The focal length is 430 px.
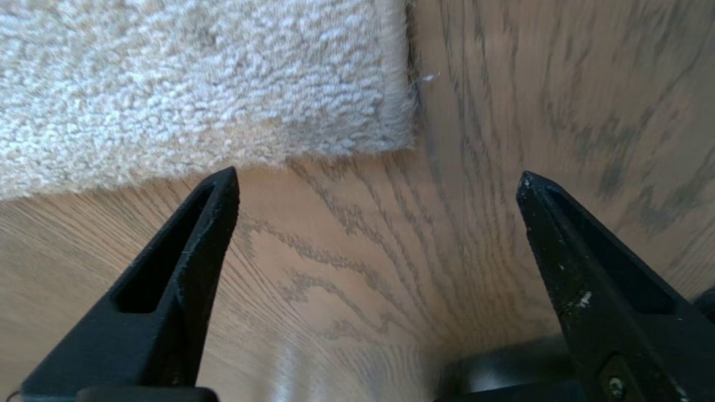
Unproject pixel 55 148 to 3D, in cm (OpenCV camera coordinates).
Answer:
(-12.2, -2.1, 16.6)

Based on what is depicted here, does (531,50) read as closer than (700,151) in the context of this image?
Yes

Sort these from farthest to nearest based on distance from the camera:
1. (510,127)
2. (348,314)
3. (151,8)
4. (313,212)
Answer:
1. (348,314)
2. (313,212)
3. (510,127)
4. (151,8)

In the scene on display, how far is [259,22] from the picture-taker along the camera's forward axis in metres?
0.127

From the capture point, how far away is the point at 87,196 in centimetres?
20.9

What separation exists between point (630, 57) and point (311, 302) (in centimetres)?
26.2

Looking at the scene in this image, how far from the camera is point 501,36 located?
14.3 centimetres

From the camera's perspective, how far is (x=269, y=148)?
0.176m

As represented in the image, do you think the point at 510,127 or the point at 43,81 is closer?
the point at 43,81

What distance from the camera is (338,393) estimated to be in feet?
2.155

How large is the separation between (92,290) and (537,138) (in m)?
0.312

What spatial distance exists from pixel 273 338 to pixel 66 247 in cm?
21.6

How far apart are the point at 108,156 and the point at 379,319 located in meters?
0.265

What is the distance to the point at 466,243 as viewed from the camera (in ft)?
0.864

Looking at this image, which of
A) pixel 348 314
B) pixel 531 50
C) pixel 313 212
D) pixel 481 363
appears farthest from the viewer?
pixel 481 363

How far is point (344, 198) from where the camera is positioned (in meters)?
0.218

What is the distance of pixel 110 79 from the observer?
141 millimetres

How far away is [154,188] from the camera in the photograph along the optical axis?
0.675 ft

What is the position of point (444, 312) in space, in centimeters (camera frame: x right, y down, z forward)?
(7.4, 9.6, 36.6)

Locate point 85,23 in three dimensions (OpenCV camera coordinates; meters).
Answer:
(-0.081, -0.053, 0.124)

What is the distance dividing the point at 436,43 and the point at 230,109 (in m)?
0.075

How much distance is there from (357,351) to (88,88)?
38.7cm
